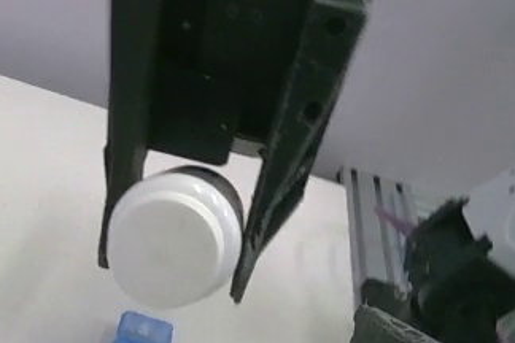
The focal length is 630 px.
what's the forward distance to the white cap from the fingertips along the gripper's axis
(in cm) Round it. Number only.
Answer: 6
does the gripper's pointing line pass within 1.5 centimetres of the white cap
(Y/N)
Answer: N.
